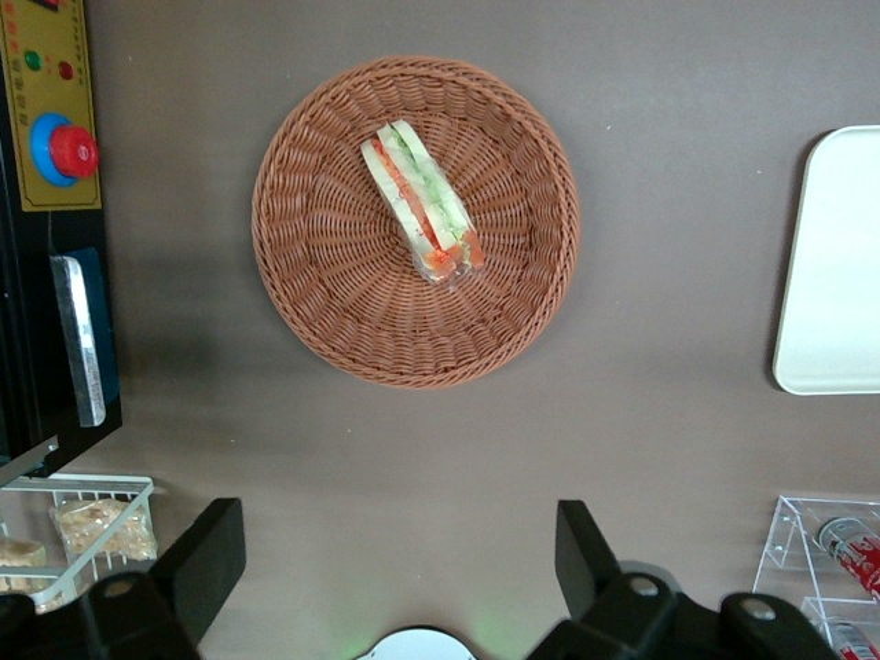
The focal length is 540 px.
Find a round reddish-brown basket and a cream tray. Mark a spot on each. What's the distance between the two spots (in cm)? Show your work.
Round reddish-brown basket: at (318, 275), depth ≈ 53.2 cm
Cream tray: at (831, 275), depth ≈ 52.8 cm
Offset across the image ≈ 51.1 cm
Depth offset = 53.2 - 52.8 = 0.4 cm
Straight-line distance = √(offset across the image² + depth offset²) = √(51.1² + 0.4²) = 51.1 cm
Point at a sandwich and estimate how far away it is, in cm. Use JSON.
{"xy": [420, 205], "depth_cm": 42.7}
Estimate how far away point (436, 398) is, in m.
0.583
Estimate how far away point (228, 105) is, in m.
0.498
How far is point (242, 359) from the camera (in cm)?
57.5
